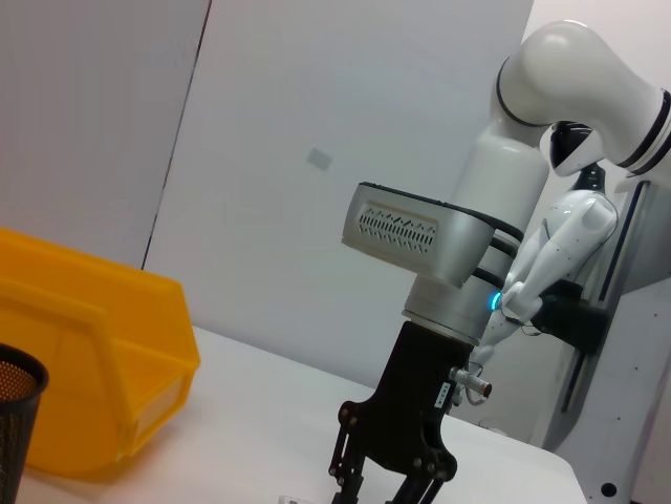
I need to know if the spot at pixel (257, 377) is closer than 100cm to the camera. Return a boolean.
True
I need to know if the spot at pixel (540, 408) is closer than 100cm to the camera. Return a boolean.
False
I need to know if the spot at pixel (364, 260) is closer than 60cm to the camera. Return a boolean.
False
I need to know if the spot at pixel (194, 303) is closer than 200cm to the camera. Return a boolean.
True
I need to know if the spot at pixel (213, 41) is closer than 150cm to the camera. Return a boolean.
True
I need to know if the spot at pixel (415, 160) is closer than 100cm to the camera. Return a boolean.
True
